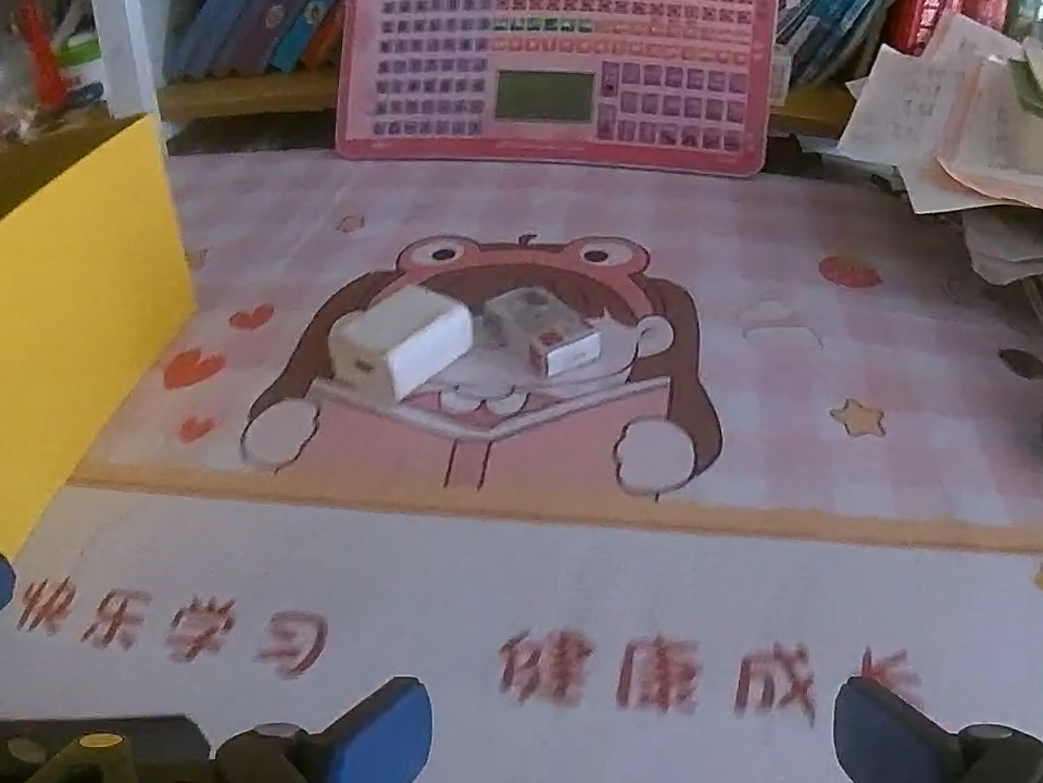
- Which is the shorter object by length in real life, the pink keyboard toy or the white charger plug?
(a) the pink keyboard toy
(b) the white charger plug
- (b)
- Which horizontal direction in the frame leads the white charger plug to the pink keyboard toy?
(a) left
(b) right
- (b)
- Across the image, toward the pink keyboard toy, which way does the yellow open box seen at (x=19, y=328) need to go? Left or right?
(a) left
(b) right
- (b)
